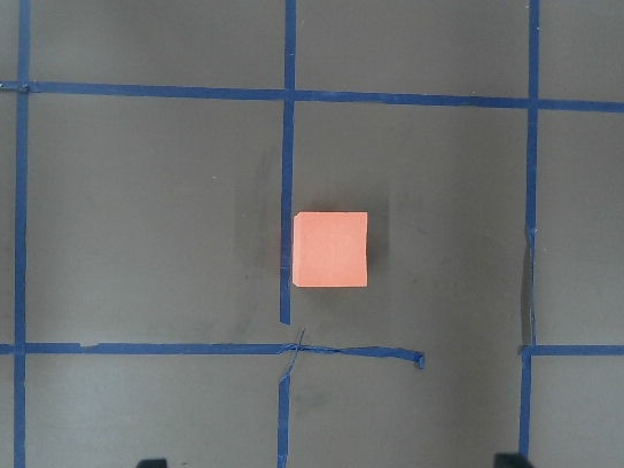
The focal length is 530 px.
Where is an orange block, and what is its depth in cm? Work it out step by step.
Pixel: (329, 240)
Endpoints: (330, 212), (330, 286)
Size in pixels = 286 - 212 = 74 px
Physical size ≈ 6.2 cm
Distance from the camera = focal length * physical size / size in pixels = 530 * 6.2 / 74 = 44.4 cm
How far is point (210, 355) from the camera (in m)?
0.501
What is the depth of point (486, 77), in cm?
50.8
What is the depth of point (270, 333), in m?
0.504
